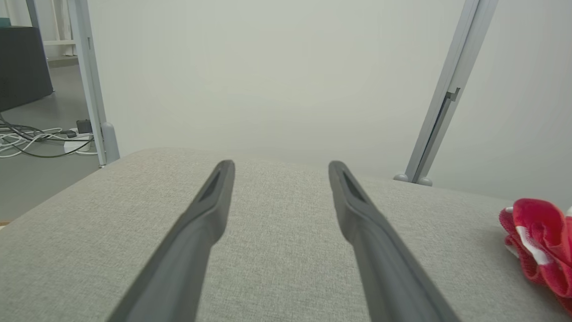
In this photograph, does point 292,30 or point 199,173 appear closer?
point 199,173

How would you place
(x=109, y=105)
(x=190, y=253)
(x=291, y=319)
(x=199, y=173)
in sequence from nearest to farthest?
1. (x=190, y=253)
2. (x=291, y=319)
3. (x=199, y=173)
4. (x=109, y=105)

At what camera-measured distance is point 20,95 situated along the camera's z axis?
131.6 cm

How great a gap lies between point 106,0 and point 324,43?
0.628 metres

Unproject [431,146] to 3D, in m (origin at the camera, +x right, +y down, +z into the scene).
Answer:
(0.415, -0.041, 0.693)

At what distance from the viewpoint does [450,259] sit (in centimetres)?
27.0

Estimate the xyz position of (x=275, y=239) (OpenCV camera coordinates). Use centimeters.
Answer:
(-1.1, 8.6, 27.6)

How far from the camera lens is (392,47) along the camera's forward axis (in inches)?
23.40

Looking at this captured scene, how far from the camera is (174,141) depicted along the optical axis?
0.842 m

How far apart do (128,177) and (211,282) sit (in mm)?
243

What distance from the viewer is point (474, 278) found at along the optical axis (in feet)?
0.818

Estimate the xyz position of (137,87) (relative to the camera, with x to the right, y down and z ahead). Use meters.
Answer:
(-0.473, -0.234, 0.782)

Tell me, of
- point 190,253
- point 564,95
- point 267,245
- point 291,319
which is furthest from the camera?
point 564,95

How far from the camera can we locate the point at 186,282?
63 mm

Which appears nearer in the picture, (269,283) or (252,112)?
(269,283)

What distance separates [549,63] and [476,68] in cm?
16.6

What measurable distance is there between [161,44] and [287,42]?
14.51 inches

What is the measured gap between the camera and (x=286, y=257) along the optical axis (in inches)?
10.08

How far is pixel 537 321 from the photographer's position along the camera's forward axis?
0.212 m

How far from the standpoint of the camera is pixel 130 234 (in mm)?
267

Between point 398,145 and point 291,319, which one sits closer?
point 291,319

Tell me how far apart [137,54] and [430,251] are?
868 mm

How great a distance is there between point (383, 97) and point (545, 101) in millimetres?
398
